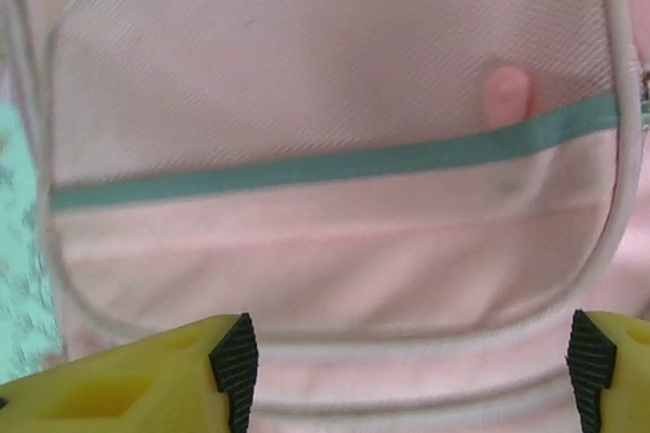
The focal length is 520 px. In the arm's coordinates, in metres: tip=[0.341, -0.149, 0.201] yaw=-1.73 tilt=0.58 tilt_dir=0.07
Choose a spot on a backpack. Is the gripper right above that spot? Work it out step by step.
Backpack: at (509, 125)
Where the gripper would land: (447, 276)
Error right in the image ≈ 0.021 m
Error up in the image ≈ 0.049 m
Image right, in the arm's axes = (cos(yaw), sin(yaw)) = (cos(-1.73), sin(-1.73)) = (-0.159, -0.987)
Image up, in the arm's axes = (-sin(yaw), cos(yaw)) = (0.987, -0.159)
Move = error right × image right + error up × image up = 0.021 × (-0.159, -0.987) + 0.049 × (0.987, -0.159) = (0.045, -0.029) m
Goal = tip + move = (0.341, -0.149) + (0.045, -0.029) = (0.386, -0.178) m
Distance to move = √(0.045² + (-0.029)²) = 0.054 m
Lined up (within 0.02 m)? 0.054 ≥ 0.02, so no
